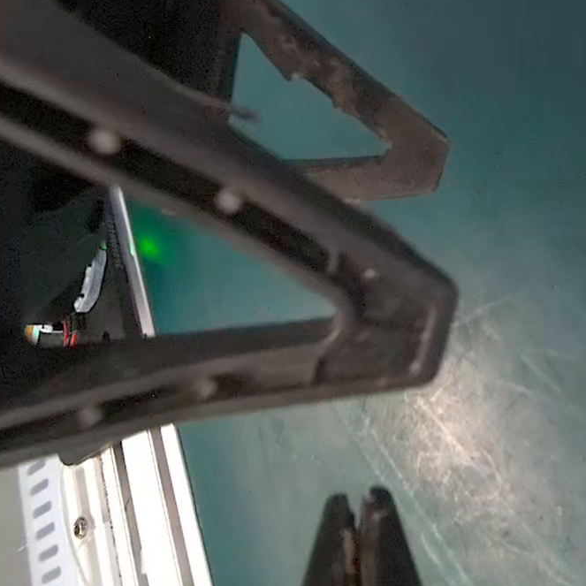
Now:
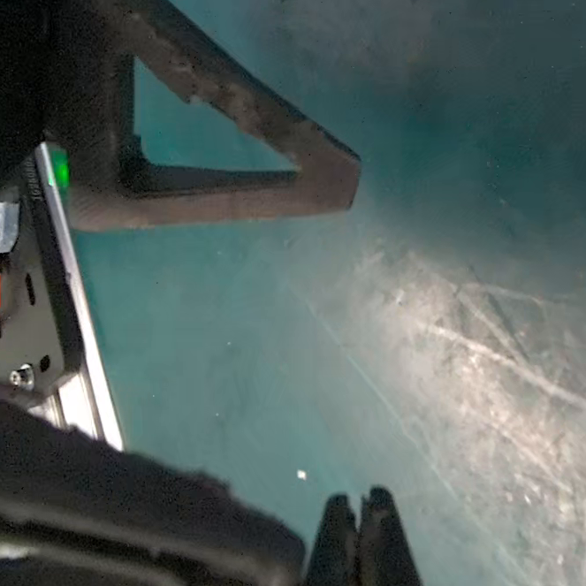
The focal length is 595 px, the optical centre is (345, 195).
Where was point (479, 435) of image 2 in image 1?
[536, 463]
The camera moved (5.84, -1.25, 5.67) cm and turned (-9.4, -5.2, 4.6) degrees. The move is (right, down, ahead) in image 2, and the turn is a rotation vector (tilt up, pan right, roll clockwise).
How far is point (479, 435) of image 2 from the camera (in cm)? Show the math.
In image 1: (536, 463)
Lens distortion: small, but non-square pixels can throw off triangulation
Depth ≈ 16.2 cm
